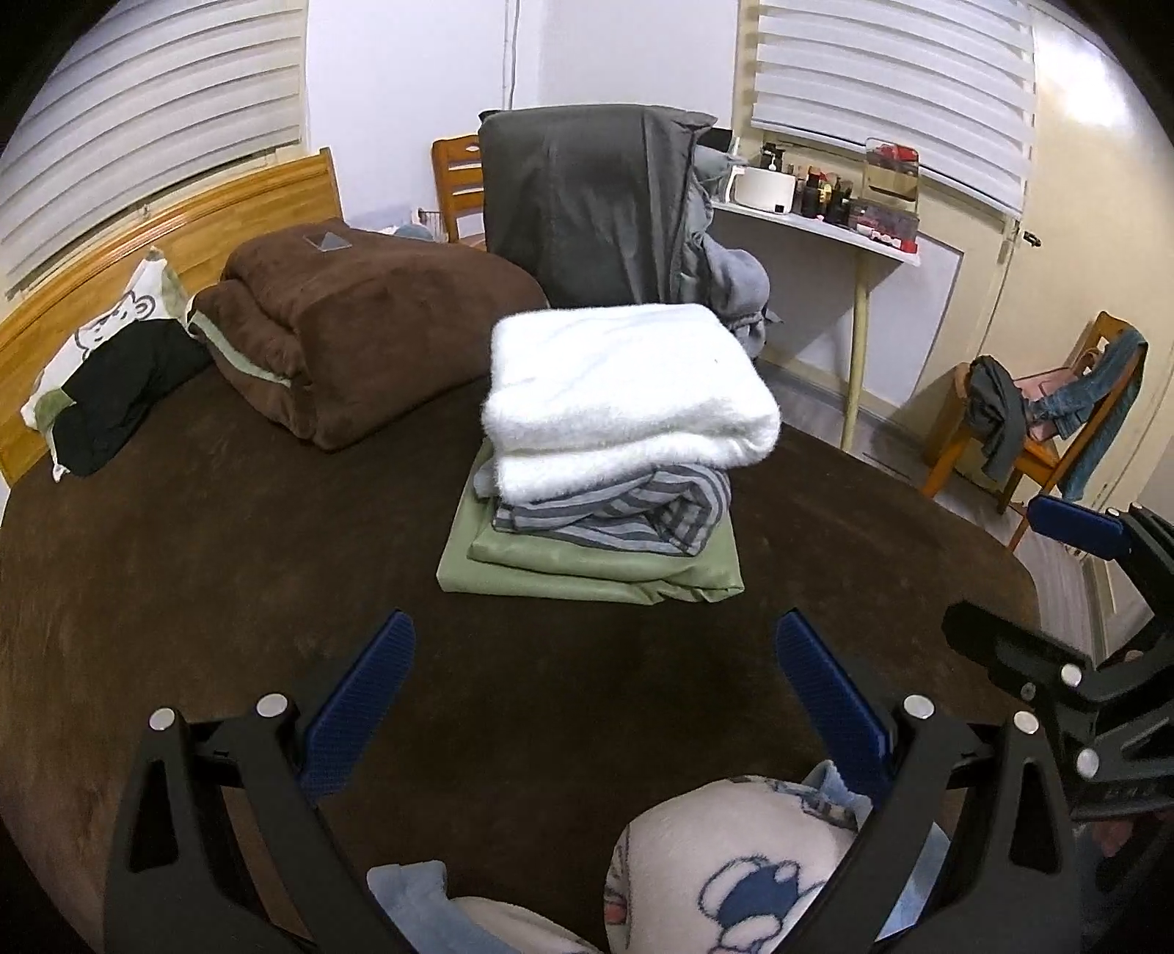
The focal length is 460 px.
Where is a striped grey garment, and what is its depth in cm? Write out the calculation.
Position in the image: (624, 505)
Edges: (494, 511), (727, 511)
Span in pixels = 727 - 494 = 233 px
Actual span ~ 20.4 cm
Depth = focal length * actual span / span in pixels = 460 * 20.4 / 233 = 40.3 cm
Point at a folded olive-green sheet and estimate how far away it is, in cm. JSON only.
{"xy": [588, 569], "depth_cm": 40.7}
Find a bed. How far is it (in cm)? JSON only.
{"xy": [221, 588], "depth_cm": 41.1}
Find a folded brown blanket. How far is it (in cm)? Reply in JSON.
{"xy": [367, 329], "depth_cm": 54.9}
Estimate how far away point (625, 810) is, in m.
0.281
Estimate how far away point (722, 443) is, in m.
0.353
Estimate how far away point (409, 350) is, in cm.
58.3
